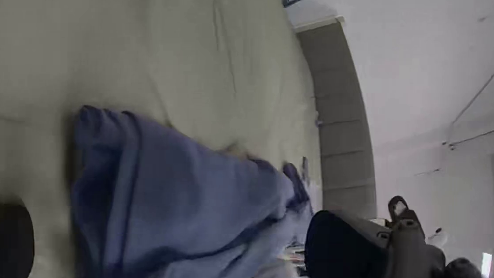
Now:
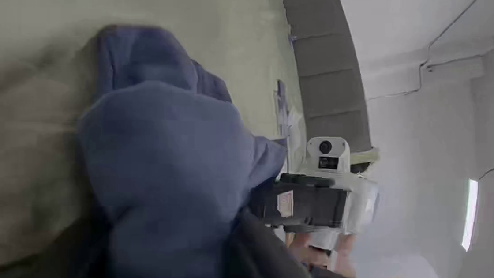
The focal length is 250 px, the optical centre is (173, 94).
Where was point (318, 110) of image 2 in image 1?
[333, 183]
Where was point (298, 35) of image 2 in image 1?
[323, 120]
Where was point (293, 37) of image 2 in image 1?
[319, 121]
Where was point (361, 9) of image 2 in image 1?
[386, 93]
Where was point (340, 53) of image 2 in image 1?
[356, 136]
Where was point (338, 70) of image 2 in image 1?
[354, 151]
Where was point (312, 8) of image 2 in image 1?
[336, 97]
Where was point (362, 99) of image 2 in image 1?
[372, 175]
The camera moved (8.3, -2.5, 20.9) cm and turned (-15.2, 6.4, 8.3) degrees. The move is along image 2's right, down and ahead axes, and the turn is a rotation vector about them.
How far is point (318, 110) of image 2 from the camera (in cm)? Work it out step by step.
In image 1: (333, 183)
Lens distortion: too large to triangulate
Estimated depth: about 88.1 cm
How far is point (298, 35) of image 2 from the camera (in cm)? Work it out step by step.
In image 1: (323, 120)
Lens distortion: too large to triangulate
Estimated depth: about 94.8 cm
